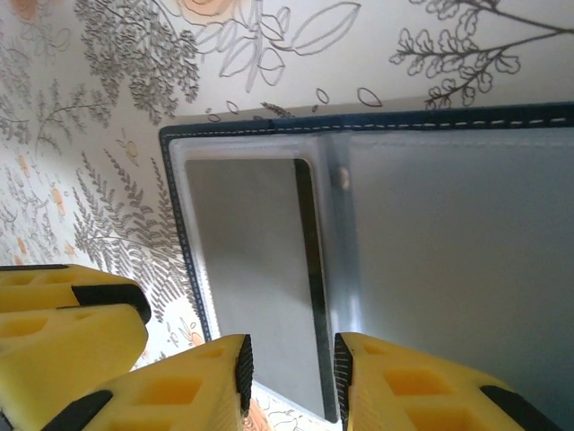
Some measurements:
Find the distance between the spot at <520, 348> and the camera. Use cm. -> 7.8
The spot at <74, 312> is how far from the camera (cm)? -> 10.0
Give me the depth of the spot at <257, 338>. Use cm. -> 13.0
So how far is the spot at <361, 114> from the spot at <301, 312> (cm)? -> 6.1
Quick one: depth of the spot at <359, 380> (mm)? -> 69
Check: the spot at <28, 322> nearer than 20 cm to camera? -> Yes.
